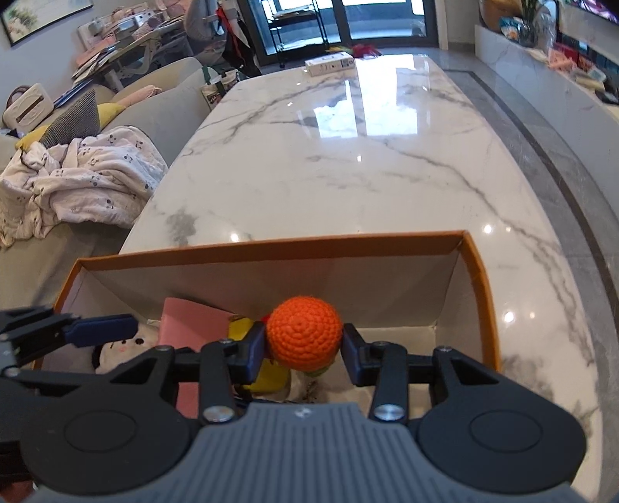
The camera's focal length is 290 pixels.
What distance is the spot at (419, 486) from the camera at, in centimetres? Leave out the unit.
3.4
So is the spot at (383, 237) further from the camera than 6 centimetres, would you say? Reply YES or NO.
YES.
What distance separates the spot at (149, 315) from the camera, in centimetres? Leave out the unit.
25.9
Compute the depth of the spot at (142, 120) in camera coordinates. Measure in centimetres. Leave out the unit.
90.7
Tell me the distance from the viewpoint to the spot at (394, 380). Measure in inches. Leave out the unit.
2.8
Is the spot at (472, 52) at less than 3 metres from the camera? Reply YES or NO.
YES.
